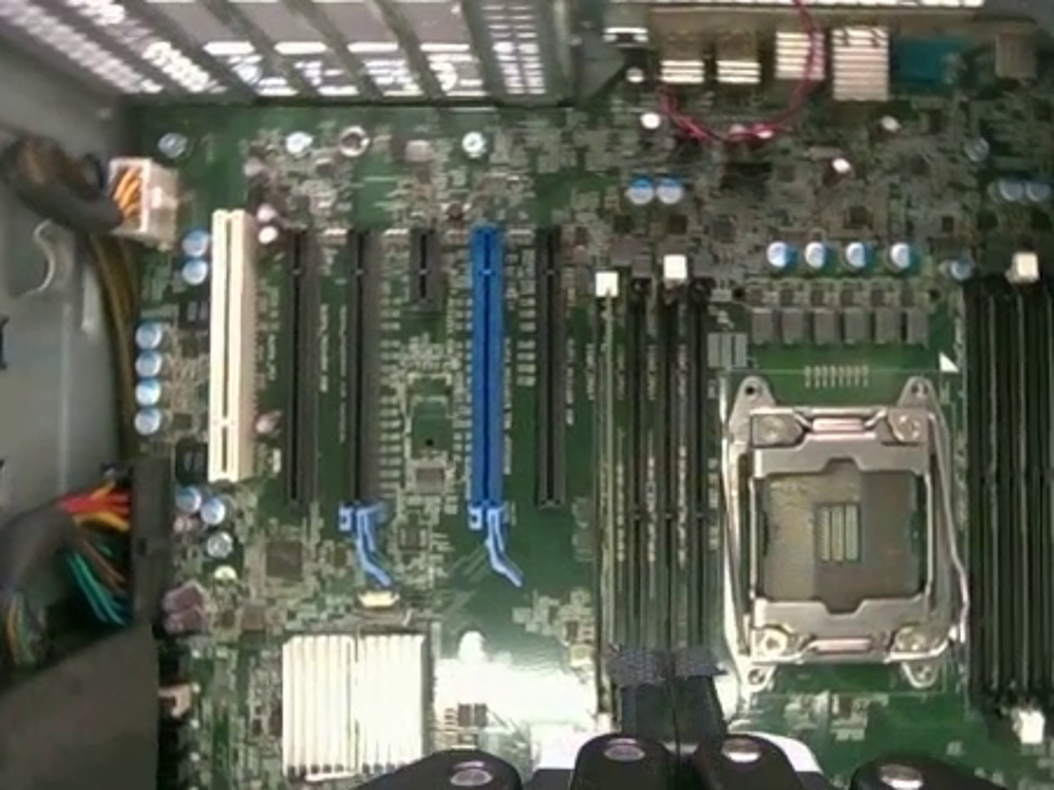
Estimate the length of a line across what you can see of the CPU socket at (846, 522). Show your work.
Physical span ≈ 8.4 cm
Opposite edges: (846, 407), (846, 662)
Apparent span = 662 − 407 = 255 px
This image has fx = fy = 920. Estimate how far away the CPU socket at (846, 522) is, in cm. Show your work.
Depth = focal length × physical span ÷ apparent span = 920 × 8.4 ÷ 255 = 30.3 cm
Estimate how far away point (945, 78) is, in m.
0.31
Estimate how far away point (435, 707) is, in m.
0.30
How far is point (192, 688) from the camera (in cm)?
29.9
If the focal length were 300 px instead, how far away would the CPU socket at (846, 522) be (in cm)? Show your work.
Depth = focal length × physical span ÷ apparent span = 300 × 8.4 ÷ 255 = 9.9 cm
